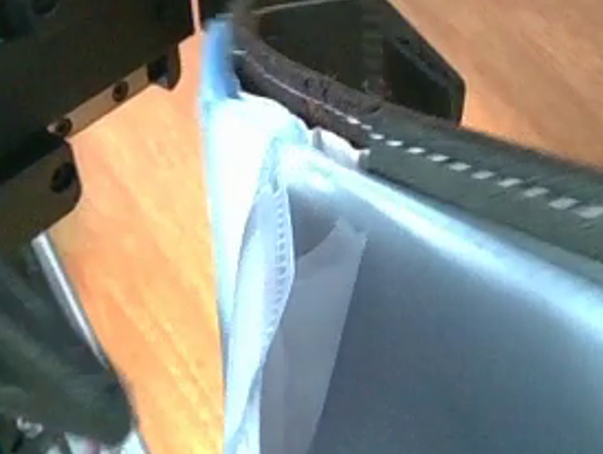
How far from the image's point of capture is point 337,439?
10.9 centimetres

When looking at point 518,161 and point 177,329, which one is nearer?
point 518,161

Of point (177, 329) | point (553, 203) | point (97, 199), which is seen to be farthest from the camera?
point (97, 199)

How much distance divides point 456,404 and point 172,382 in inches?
11.69

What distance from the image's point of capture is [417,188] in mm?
90

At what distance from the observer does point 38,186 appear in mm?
196

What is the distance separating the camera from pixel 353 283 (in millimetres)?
100

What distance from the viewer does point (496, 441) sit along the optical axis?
88 mm

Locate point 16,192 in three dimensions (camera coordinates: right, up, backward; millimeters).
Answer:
(-64, 8, -191)

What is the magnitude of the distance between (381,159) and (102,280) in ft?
1.136

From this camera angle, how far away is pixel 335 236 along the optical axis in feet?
0.324

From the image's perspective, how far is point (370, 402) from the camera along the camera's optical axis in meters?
0.103

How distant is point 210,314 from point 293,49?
0.222 meters

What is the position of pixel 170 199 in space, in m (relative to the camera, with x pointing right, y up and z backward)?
(-0.061, 0.013, -0.402)

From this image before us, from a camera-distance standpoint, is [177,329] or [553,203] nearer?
[553,203]

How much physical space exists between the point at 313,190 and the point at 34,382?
0.201 ft

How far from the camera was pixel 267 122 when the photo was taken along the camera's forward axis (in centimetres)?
10.7

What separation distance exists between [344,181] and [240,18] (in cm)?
6.0

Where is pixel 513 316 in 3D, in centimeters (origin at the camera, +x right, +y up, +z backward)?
(2.0, -0.8, -8.2)

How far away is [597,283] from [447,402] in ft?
0.079

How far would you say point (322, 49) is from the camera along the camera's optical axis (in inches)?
6.54

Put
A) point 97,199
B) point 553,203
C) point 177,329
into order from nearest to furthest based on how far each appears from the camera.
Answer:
1. point 553,203
2. point 177,329
3. point 97,199
